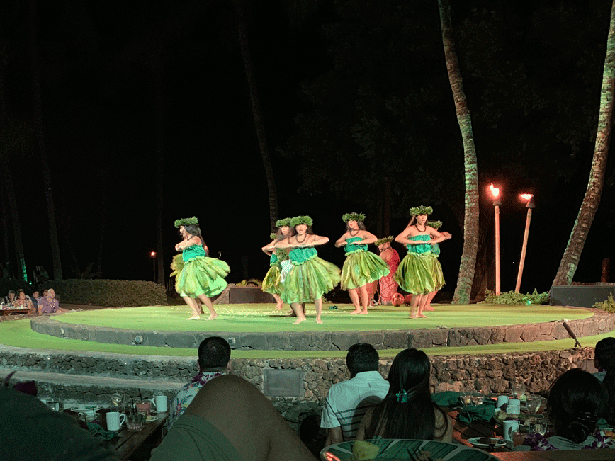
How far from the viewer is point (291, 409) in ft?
23.5

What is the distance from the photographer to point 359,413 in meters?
4.70

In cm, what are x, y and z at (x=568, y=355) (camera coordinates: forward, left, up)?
(819, -283, -135)

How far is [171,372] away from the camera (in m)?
7.46

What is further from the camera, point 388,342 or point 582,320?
point 582,320

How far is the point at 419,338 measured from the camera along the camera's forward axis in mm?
8402

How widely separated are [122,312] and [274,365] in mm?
6583

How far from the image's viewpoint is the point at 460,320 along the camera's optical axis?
413 inches

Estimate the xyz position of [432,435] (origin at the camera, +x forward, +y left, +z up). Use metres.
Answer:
(3.58, -0.59, -0.97)

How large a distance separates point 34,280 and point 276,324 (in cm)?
2281

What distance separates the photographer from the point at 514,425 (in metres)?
3.92

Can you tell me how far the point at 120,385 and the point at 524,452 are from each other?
544 cm

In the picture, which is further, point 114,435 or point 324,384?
point 324,384

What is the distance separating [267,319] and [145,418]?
6339 millimetres

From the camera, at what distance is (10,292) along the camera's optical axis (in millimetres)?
15681

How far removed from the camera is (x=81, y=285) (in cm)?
2150

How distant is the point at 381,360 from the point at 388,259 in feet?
24.1

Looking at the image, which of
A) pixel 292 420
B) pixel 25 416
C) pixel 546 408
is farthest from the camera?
pixel 292 420

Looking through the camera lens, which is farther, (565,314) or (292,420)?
(565,314)

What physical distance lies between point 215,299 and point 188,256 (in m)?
9.93

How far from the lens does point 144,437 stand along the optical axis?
13.9 ft

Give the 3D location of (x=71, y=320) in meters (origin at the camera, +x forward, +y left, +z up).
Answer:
(10.78, 3.34, -1.27)

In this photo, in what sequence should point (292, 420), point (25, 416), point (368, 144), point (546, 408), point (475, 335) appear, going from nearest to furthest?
point (25, 416) < point (546, 408) < point (292, 420) < point (475, 335) < point (368, 144)
